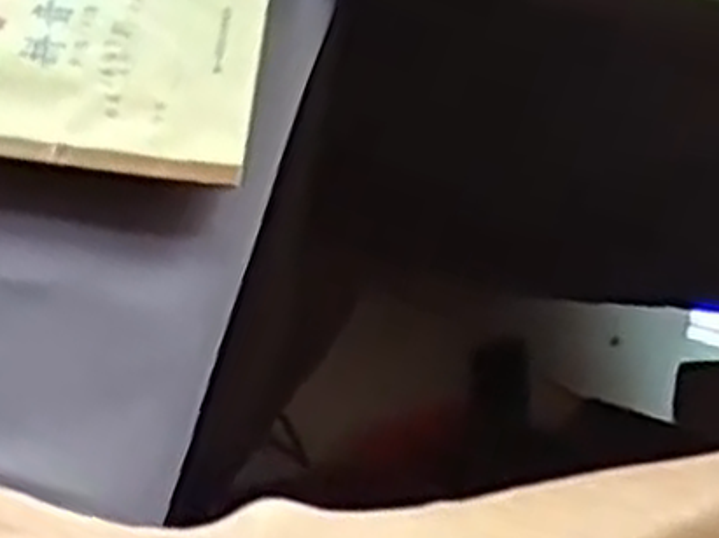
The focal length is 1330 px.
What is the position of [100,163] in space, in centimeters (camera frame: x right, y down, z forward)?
(-8.8, -3.6, 44.9)

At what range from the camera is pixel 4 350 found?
407 millimetres

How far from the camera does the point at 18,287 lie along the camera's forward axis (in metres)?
0.421

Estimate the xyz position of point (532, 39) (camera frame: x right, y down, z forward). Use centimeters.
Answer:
(7.3, -9.8, 57.4)

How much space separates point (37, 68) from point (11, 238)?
7.4 centimetres

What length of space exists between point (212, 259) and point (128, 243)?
30mm

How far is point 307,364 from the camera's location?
809mm

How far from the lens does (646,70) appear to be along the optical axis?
1.898 feet

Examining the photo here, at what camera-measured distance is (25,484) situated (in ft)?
1.255

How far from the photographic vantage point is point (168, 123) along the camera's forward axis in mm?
462

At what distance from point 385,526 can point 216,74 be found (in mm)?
214

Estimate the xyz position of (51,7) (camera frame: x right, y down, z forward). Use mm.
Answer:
(-115, -98, 489)

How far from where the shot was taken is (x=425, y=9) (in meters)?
0.568

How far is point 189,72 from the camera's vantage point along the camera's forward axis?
47.8cm

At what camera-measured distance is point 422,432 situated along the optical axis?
81.5cm
